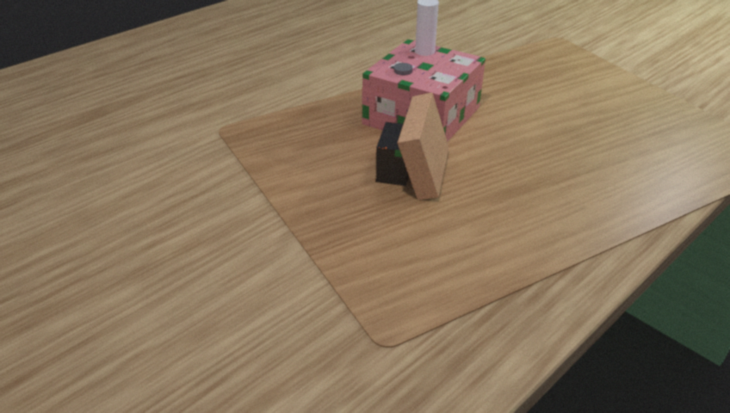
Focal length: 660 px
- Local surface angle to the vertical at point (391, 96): 0 deg
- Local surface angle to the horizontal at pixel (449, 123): 90 deg
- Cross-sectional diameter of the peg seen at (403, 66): 0.9 inches
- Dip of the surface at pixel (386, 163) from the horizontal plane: 90 deg
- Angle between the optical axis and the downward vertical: 52 deg
